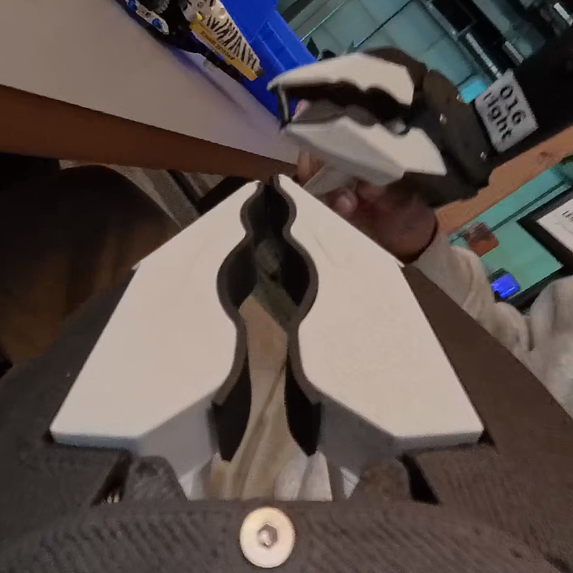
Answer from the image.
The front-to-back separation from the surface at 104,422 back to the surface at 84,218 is 329 millimetres.
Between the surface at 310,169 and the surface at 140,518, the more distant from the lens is the surface at 310,169.
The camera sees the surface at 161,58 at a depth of 321 millimetres.
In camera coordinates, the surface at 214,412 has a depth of 72 millimetres.
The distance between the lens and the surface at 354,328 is 84 millimetres.
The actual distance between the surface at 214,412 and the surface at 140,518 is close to 19 millimetres.
